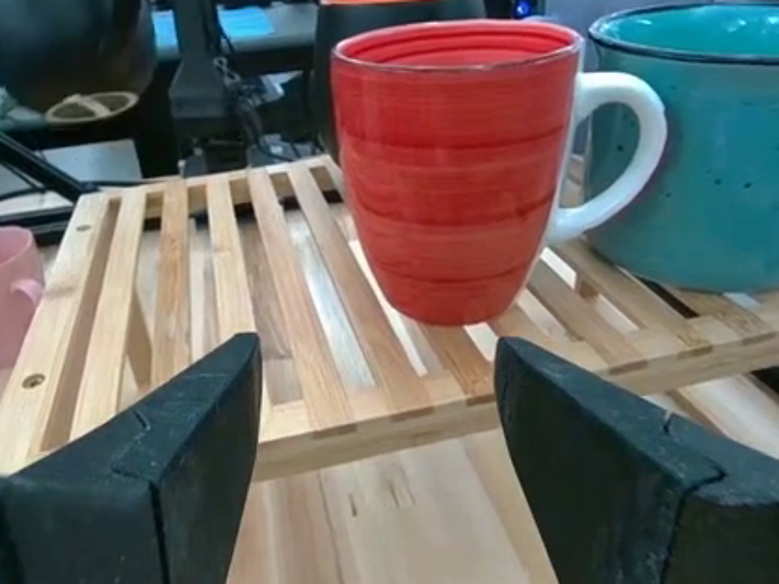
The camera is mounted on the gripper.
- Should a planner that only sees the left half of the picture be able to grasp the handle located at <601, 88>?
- no
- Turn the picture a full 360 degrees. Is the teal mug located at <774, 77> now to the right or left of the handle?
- right
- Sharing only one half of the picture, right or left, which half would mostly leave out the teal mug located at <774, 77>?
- left
